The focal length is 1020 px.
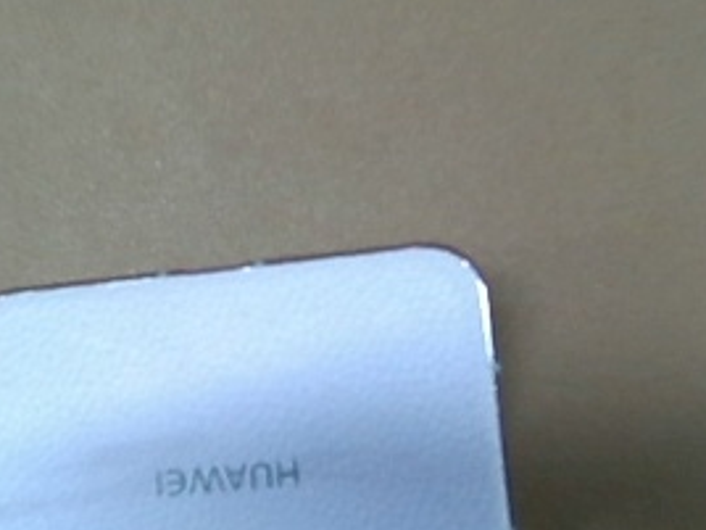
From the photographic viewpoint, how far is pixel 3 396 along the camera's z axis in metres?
0.140

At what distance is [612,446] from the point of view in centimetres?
16.1

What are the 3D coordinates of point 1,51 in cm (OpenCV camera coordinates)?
(-5.8, -3.5, 16.9)

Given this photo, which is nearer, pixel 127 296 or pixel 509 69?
pixel 127 296

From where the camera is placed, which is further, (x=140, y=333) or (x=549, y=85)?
(x=549, y=85)

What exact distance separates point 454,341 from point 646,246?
0.043 metres

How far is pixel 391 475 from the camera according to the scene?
0.137 meters

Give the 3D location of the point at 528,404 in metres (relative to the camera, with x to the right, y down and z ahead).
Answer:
(0.028, 0.022, 0.162)

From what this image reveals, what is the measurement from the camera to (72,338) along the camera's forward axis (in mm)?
141

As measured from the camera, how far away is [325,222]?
6.51 inches

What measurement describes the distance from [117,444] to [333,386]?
31 millimetres

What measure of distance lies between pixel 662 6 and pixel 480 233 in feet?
0.158

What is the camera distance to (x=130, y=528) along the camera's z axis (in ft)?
0.449

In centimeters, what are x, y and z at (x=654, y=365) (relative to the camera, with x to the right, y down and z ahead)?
(4.8, 1.6, 16.3)

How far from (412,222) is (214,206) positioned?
0.032 m

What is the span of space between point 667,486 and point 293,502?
2.46 inches

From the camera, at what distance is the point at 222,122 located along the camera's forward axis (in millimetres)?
167

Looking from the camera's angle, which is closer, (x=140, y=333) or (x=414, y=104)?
(x=140, y=333)

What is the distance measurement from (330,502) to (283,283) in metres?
0.031

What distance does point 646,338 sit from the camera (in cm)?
16.3

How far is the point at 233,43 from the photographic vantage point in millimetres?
169
